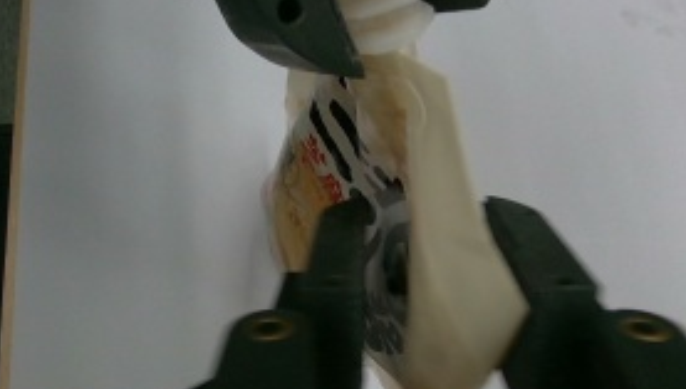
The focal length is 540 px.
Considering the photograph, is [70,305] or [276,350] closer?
[276,350]

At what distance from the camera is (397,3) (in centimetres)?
7.6

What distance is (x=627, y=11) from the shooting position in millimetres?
310

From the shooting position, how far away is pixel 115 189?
0.24 metres

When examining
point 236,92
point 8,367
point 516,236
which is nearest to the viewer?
point 516,236

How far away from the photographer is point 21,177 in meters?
0.23

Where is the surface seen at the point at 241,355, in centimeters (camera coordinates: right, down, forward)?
(-1.1, 1.8, 6.1)

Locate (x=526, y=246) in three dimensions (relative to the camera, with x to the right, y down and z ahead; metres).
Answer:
(0.028, 0.008, 0.080)

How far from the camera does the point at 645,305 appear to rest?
0.25 m

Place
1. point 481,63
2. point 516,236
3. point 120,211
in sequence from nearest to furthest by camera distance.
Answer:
1. point 516,236
2. point 120,211
3. point 481,63

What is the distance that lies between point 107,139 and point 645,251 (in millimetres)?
259

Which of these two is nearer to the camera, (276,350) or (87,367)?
(276,350)

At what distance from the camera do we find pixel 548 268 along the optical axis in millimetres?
74

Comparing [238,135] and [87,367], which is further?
[238,135]

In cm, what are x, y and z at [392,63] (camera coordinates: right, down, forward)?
(0.7, -1.9, 7.8)

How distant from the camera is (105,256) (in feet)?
0.74

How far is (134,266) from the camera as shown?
22.6cm

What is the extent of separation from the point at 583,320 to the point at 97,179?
8.54 inches

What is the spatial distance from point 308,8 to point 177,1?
9.16 inches

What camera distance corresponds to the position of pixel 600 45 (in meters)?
0.30

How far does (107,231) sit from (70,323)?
0.04 m

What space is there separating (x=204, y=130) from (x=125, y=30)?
6.3 centimetres
